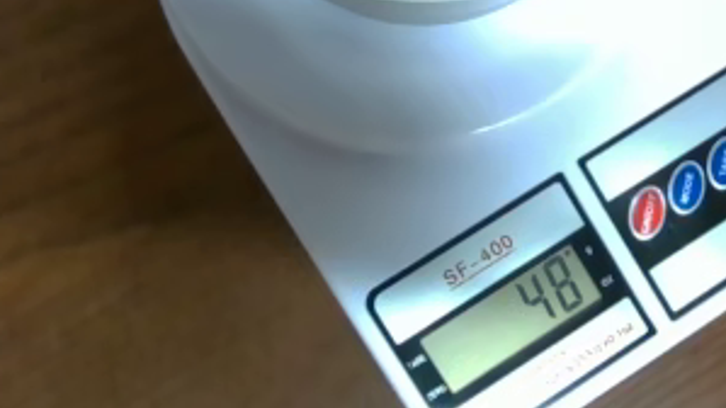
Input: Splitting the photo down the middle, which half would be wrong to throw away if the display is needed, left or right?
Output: right
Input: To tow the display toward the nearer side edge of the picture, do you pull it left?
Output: no
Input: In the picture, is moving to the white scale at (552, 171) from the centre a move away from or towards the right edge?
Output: towards
